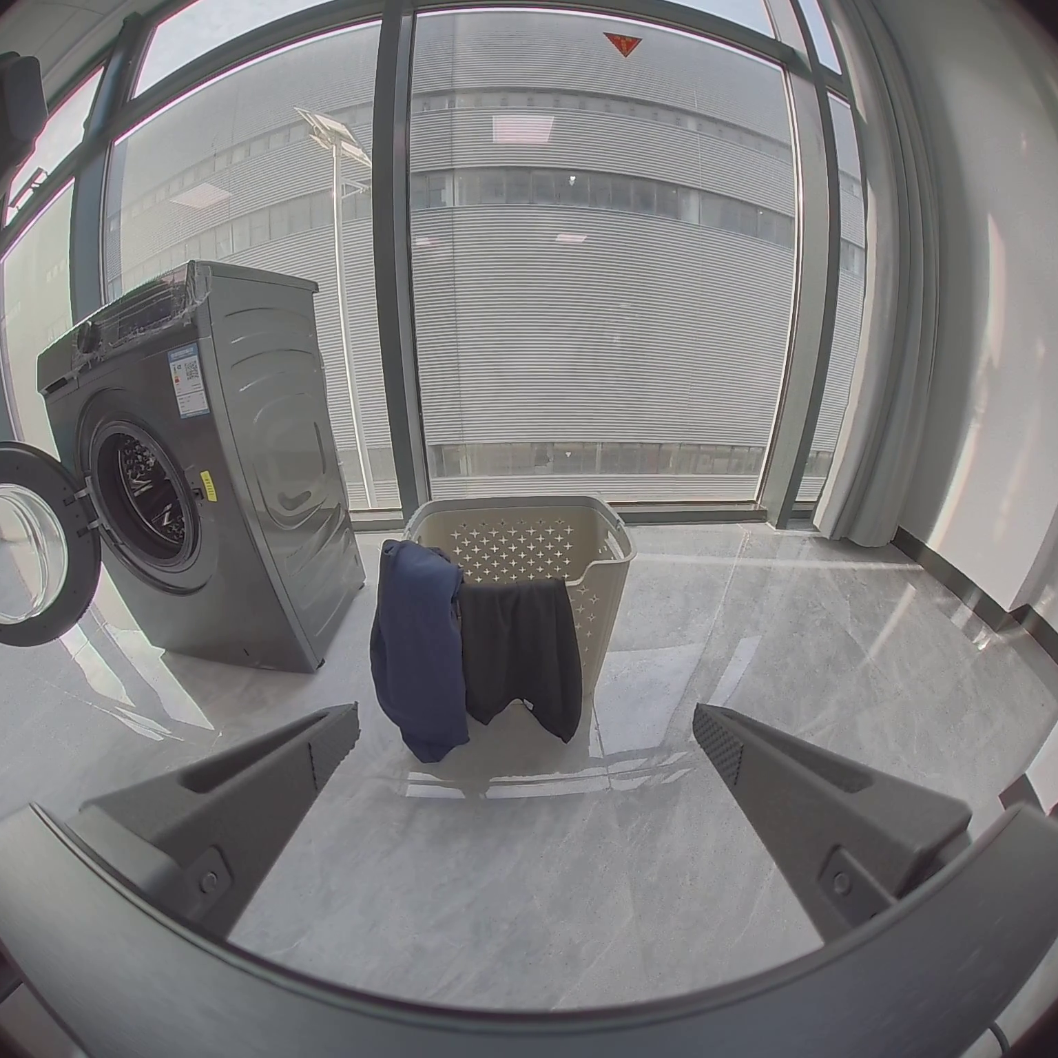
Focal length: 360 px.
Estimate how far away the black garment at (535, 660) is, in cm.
56.8
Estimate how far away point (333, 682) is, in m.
0.722
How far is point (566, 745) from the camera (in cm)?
60.4
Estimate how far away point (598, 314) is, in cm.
108.5
